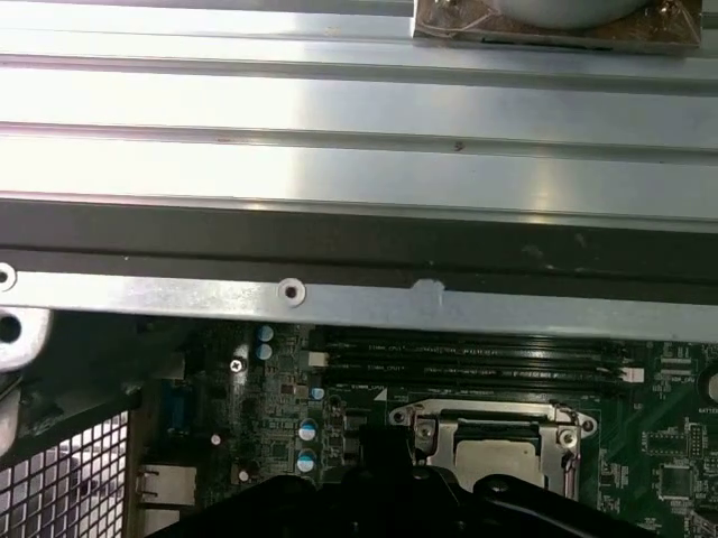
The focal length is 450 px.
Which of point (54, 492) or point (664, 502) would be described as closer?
point (54, 492)

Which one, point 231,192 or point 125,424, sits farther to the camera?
point 231,192

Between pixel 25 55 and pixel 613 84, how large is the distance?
0.338m

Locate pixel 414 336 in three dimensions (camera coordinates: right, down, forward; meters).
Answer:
(0.029, 0.031, 0.220)

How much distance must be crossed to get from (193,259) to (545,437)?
19.9 centimetres

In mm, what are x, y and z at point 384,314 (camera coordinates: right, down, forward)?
(5, 7, 75)

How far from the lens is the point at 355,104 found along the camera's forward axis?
0.254 meters

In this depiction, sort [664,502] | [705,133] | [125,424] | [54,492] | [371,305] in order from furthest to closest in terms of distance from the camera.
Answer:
[705,133] → [664,502] → [125,424] → [54,492] → [371,305]

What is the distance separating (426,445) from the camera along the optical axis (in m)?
0.215

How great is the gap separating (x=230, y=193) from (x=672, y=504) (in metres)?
0.279

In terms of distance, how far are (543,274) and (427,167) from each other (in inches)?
7.46

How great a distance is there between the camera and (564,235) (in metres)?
0.074

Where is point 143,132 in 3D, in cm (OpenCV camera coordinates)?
(-12.2, -8.1, 25.2)

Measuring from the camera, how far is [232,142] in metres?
0.253

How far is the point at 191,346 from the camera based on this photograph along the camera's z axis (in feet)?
0.729

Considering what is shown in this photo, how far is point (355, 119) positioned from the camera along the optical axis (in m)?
0.254

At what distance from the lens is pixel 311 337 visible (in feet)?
0.678

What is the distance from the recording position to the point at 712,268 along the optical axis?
0.240 feet

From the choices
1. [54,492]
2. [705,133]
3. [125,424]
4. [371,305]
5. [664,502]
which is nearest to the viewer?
[371,305]

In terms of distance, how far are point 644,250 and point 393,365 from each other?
0.159 metres

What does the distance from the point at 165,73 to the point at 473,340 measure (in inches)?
8.94

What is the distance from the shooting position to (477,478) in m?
0.210

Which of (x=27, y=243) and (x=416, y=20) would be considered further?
(x=416, y=20)
